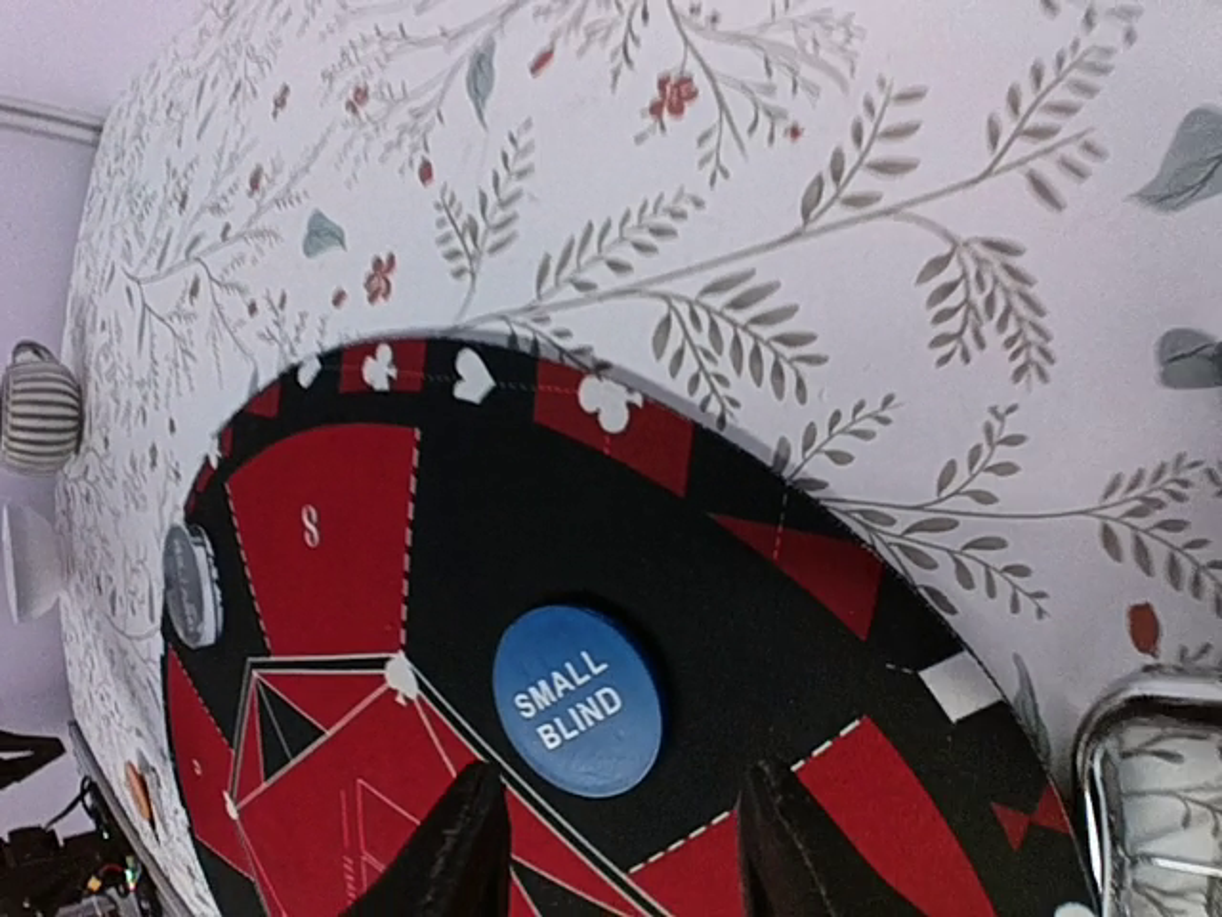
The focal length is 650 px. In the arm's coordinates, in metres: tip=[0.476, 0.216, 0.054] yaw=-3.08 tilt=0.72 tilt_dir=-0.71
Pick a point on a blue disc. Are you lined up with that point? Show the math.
Blue disc: pixel (579, 705)
Where the gripper would land if it went straight down: (726, 709)
Offset right in the image ≈ -0.035 m
Offset up in the image ≈ -0.004 m
Image right, in the arm's axes = (cos(yaw), sin(yaw)) = (cos(-3.08), sin(-3.08)) = (-0.998, -0.062)
Image up, in the arm's axes = (-sin(yaw), cos(yaw)) = (0.062, -0.998)
Move = offset right × image right + offset up × image up = -0.035 × (-0.998, -0.062) + (-0.004) × (0.062, -0.998) = (0.035, 0.006) m
Goal = tip + move = (0.476, 0.216) + (0.035, 0.006) = (0.511, 0.222) m
Distance to move = √(0.035² + 0.006²) = 0.036 m
Lined up (within 0.02 m)? 0.036 ≥ 0.02, so no
